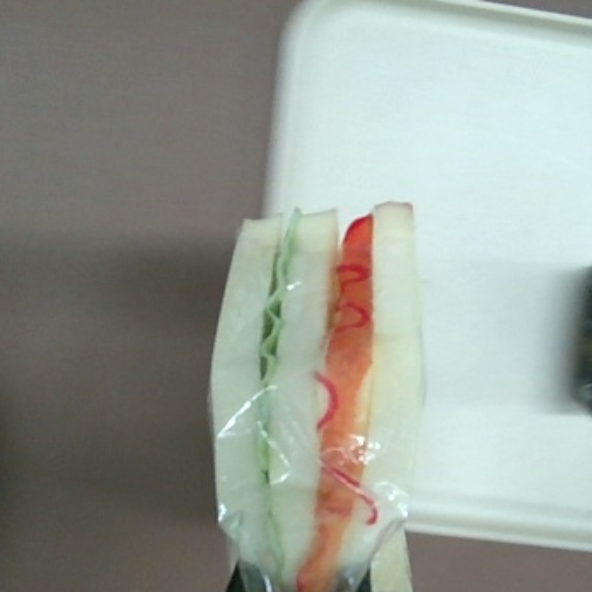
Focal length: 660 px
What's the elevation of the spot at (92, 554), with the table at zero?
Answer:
0.0 cm
